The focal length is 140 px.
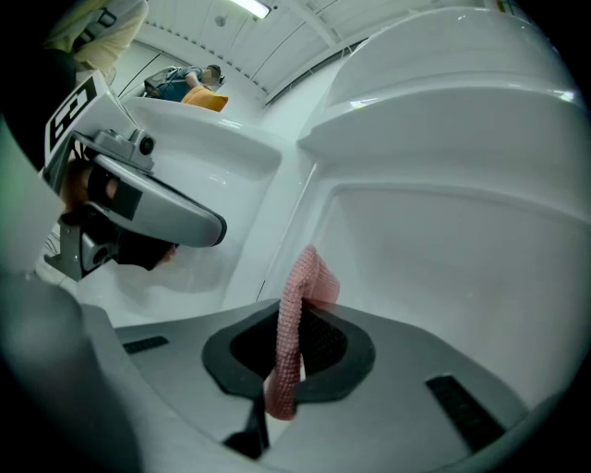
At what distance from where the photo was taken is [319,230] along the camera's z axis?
5.20 inches

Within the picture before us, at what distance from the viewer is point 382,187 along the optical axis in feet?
0.31

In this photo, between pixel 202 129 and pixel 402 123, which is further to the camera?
pixel 202 129

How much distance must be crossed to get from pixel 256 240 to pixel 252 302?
0.214 ft

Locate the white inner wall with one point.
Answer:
(444, 248)

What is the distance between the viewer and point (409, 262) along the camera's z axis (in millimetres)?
178

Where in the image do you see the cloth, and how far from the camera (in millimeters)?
(294, 323), 79 millimeters

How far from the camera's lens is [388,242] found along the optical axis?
19.1 centimetres

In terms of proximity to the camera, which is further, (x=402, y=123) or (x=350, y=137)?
(x=350, y=137)

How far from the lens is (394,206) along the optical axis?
4.30 inches

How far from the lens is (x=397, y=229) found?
0.15 meters

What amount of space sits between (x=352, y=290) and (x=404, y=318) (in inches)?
3.75

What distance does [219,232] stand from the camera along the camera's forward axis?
3.55 inches

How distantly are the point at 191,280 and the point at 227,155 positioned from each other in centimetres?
15.9

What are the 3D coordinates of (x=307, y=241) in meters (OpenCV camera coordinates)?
(0.011, 0.008, 0.131)

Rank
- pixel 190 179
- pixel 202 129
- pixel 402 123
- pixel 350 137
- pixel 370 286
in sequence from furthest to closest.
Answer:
1. pixel 370 286
2. pixel 190 179
3. pixel 202 129
4. pixel 350 137
5. pixel 402 123

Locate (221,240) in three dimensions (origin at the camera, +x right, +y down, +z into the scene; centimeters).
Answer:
(-5.5, 0.6, 9.6)

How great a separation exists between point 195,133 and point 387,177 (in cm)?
20.8

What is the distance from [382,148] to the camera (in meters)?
0.09
